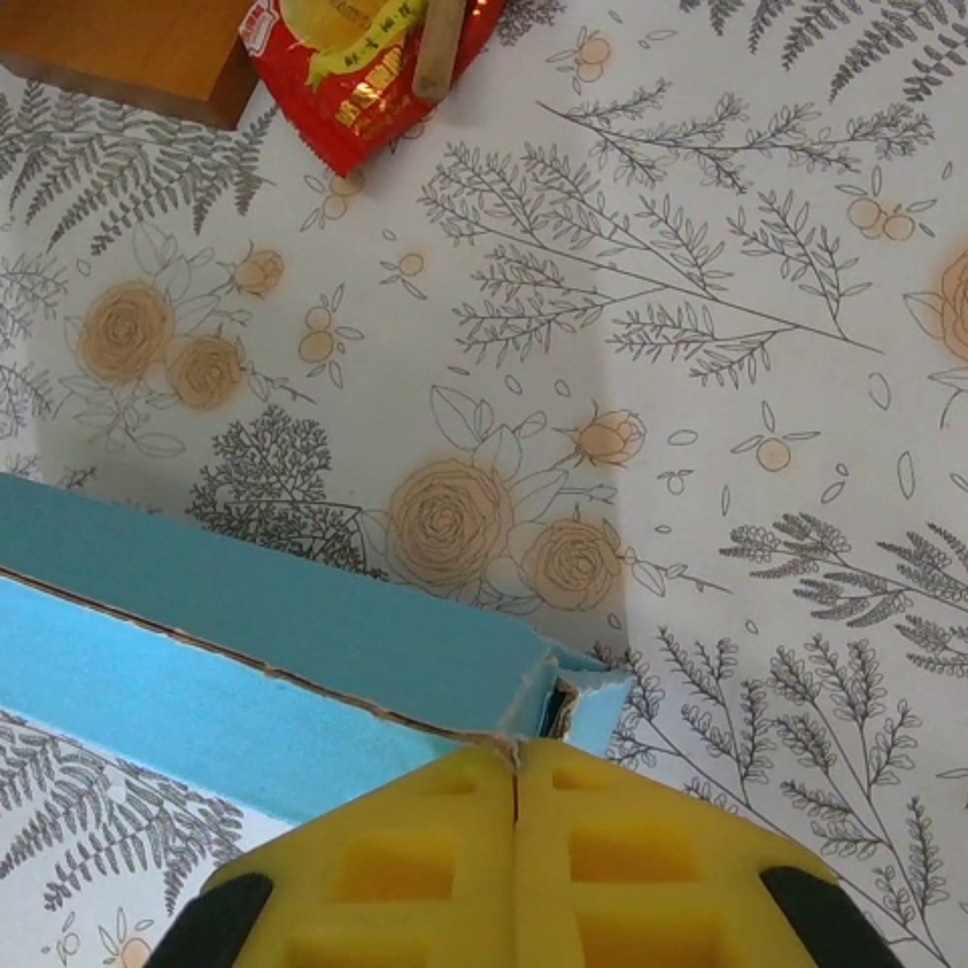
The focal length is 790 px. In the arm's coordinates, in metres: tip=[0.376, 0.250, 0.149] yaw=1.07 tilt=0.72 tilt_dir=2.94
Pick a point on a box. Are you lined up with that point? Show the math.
Box: at (156, 646)
Where the gripper would land, going straight down: (629, 722)
Error right in the image: about -0.045 m
Error up in the image: about 0.018 m
Image right, in the arm's axes = (cos(yaw), sin(yaw)) = (cos(1.07), sin(1.07)) = (0.480, 0.877)
Image up, in the arm's axes = (-sin(yaw), cos(yaw)) = (-0.877, 0.480)
Move = error right * image right + error up * image up = -0.045 * (0.480, 0.877) + 0.018 * (-0.877, 0.480) = (-0.037, -0.031) m
Goal = tip + move = (0.376, 0.250) + (-0.037, -0.031) = (0.339, 0.219) m
Length of the move = sqrt((-0.037)^2 + (-0.031)^2) = 0.048 m
Lined up (within 0.02 m)? 0.048 >= 0.02, so no
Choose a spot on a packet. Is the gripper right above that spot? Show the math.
Packet: at (357, 61)
Where the gripper would land, going straight down: (629, 722)
Error right in the image: about -0.075 m
Error up in the image: about 0.212 m
Image right, in the arm's axes = (cos(yaw), sin(yaw)) = (cos(1.07), sin(1.07)) = (0.480, 0.877)
Image up, in the arm's axes = (-sin(yaw), cos(yaw)) = (-0.877, 0.480)
Move = error right * image right + error up * image up = -0.075 * (0.480, 0.877) + 0.212 * (-0.877, 0.480) = (-0.222, 0.036) m
Goal = tip + move = (0.376, 0.250) + (-0.222, 0.036) = (0.154, 0.286) m
Length of the move = sqrt((-0.222)^2 + 0.036^2) = 0.225 m
Lined up (within 0.02 m)? 0.225 >= 0.02, so no
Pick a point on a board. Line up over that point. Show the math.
Board: at (126, 51)
Where the gripper would land, going straight down: (629, 722)
Error right in the image: about -0.171 m
Error up in the image: about 0.242 m
Image right, in the arm's axes = (cos(yaw), sin(yaw)) = (cos(1.07), sin(1.07)) = (0.480, 0.877)
Image up, in the arm's axes = (-sin(yaw), cos(yaw)) = (-0.877, 0.480)
Move = error right * image right + error up * image up = -0.171 * (0.480, 0.877) + 0.242 * (-0.877, 0.480) = (-0.294, -0.034) m
Goal = tip + move = (0.376, 0.250) + (-0.294, -0.034) = (0.082, 0.216) m
Length of the move = sqrt((-0.294)^2 + (-0.034)^2) = 0.296 m
Lined up before the move (within 0.02 m)? 0.296 >= 0.02, so no
